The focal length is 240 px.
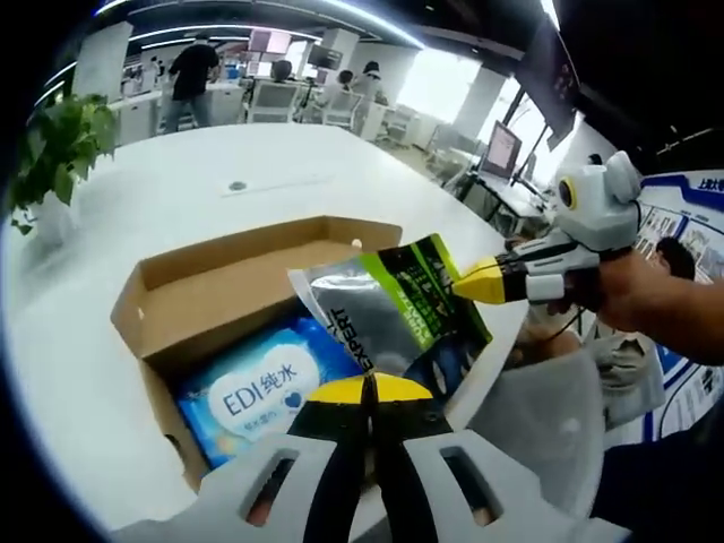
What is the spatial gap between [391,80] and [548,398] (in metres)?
6.047

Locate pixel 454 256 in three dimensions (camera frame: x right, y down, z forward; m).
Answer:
(0.190, -0.030, 0.521)

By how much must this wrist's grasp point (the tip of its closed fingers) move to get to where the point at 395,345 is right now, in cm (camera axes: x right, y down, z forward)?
(1.7, -0.4, 1.5)

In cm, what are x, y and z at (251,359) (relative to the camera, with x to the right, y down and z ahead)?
(-10.7, 8.0, 18.4)

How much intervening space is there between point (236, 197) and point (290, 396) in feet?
1.338

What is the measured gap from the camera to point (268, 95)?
1746mm

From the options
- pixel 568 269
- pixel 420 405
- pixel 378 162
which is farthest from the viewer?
pixel 378 162

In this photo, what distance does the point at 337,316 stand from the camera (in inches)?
4.86

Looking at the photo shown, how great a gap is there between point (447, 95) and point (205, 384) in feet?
18.337

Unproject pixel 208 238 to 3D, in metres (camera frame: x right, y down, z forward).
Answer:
(-0.265, -0.051, 0.323)

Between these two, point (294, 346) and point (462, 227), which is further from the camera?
point (462, 227)

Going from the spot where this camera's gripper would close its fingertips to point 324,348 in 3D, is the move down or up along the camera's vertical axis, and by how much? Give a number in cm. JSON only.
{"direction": "down", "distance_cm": 2.4}

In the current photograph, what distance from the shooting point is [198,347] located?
0.152m

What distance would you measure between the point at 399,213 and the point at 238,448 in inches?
22.17

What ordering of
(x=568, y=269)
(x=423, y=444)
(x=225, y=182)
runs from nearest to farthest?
(x=423, y=444) → (x=568, y=269) → (x=225, y=182)

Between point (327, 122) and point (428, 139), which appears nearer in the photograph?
point (327, 122)

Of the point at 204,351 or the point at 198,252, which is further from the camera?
the point at 198,252

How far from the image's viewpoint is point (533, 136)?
309.1 cm

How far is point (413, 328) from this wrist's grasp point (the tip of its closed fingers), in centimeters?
4.3

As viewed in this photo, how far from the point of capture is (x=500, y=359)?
1.132 feet

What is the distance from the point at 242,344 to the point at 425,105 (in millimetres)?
5569

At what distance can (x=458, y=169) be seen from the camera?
2271mm

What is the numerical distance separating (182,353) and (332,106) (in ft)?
10.581

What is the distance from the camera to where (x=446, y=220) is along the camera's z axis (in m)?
0.653

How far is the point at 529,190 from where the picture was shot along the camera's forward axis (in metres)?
1.452

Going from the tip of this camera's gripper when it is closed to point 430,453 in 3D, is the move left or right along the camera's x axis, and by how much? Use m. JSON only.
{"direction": "right", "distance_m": 0.019}

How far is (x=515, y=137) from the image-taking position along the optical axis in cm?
80.6
